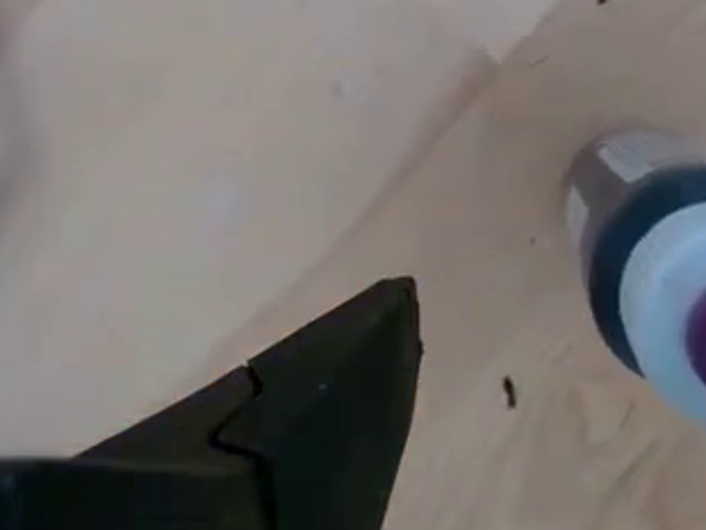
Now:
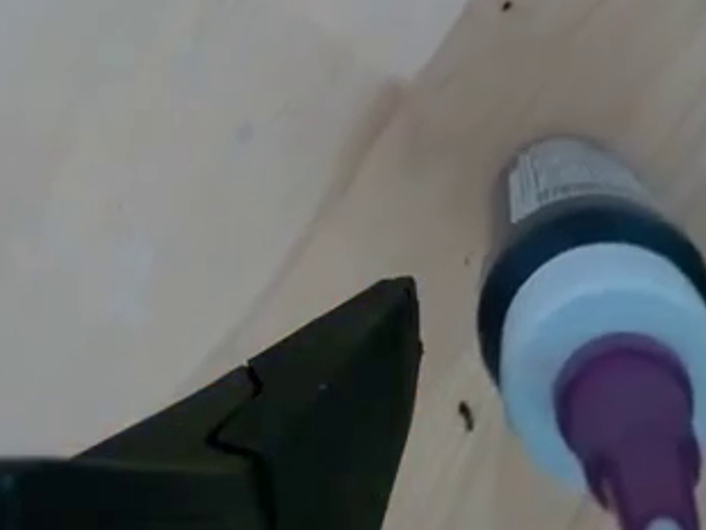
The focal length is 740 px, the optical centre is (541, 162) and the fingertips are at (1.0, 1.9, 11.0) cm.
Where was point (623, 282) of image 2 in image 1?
out of view
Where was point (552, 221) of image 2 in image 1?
[668, 180]
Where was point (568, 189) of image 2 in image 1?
[677, 157]
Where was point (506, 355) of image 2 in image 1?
[630, 298]
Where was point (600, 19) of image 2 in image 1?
[688, 23]
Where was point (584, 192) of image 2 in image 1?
[692, 159]
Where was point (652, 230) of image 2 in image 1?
out of view
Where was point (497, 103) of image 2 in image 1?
[581, 91]
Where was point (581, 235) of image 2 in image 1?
[697, 193]
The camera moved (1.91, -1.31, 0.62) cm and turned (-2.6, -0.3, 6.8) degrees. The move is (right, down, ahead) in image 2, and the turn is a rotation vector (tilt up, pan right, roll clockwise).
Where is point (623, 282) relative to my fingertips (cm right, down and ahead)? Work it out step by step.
In image 1: out of view, so can't triangulate
Depth by eye ≈ 8.7 cm
Right of the camera = (x - centre x) * depth / focal length = (623 - 541) * 8.7 / 740 = 1.0 cm
Down from the camera = (y - centre y) * depth / focal length = (282 - 162) * 8.7 / 740 = 1.4 cm
From the fingertips = (right, down, depth) - fingertips = (1.0, 1.4, 8.7) - (1.0, 1.9, 11.0) = (0.0, -0.5, -2.3) cm
Is that point where the fingertips would close? maybe
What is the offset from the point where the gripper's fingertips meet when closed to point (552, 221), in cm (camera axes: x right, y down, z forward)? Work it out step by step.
In image 1: (668, 180)
Lens distortion: small
Corrected for the turn = (668, 180) rotated by (2.6, 0.3, -6.8) degrees = (671, 131)
Disparity in x = 671 - 552 = 119 px
Pixels from centre = 671 - 541 = 130 px
Depth = (focal length * move right - pixels from centre * move ahead) / disparity = (740 * 1.91 - 130 * 0.62) / 119 = (1413.4 - 80.6) / 119 = 1332.8 / 119 = 11.2 cm
Right of the camera = (x - centre x) * depth / focal length = (552 - 541) * 11.2 / 740 = 0.2 cm
Down from the camera = (y - centre y) * depth / focal length = (221 - 162) * 11.2 / 740 = 0.9 cm
From the fingertips = (right, down, depth) - fingertips = (0.2, 0.9, 11.2) - (1.0, 1.9, 11.0) = (-0.8, -1.0, 0.2) cm
Is that point where the fingertips would close? maybe
